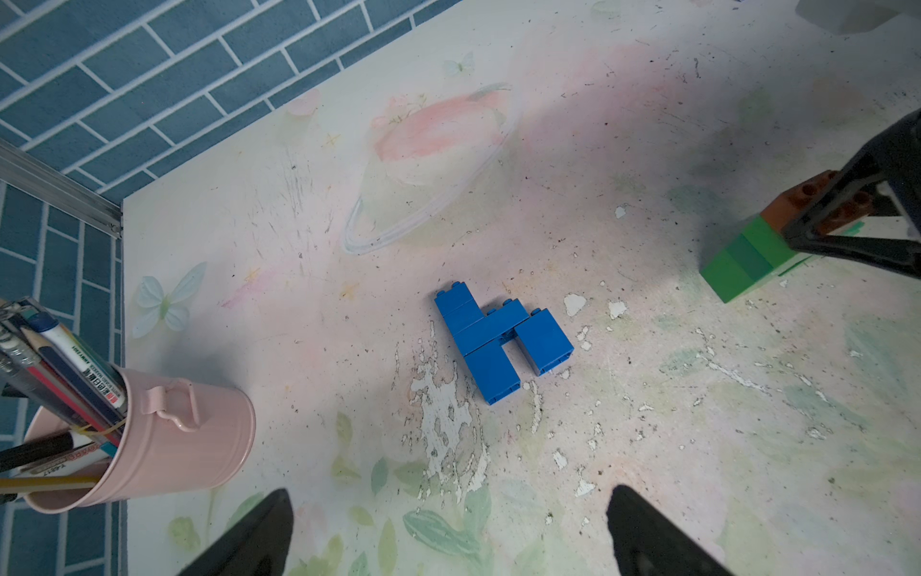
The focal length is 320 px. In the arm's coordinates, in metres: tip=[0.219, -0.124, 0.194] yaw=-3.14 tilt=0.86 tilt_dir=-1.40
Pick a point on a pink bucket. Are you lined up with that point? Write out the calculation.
Pink bucket: at (190, 426)
Where the gripper would land if lowered straight down: (492, 460)
Gap right in the image ≈ -0.230 m
Gap up in the image ≈ 0.023 m
Image right, in the arm's axes = (cos(yaw), sin(yaw)) = (cos(-3.14), sin(-3.14)) = (-1.000, -0.002)
Image up, in the arm's axes = (-sin(yaw), cos(yaw)) = (0.002, -1.000)
Move = gap right × image right + gap up × image up = -0.230 × (-1.000, -0.002) + 0.023 × (0.002, -1.000) = (0.230, -0.023) m
New position = tip + move = (0.219, -0.124) + (0.230, -0.023) = (0.449, -0.147) m
Length of the move = √(0.230² + (-0.023)²) = 0.231 m
Lined up (within 0.02 m)? 0.231 ≥ 0.02, so no
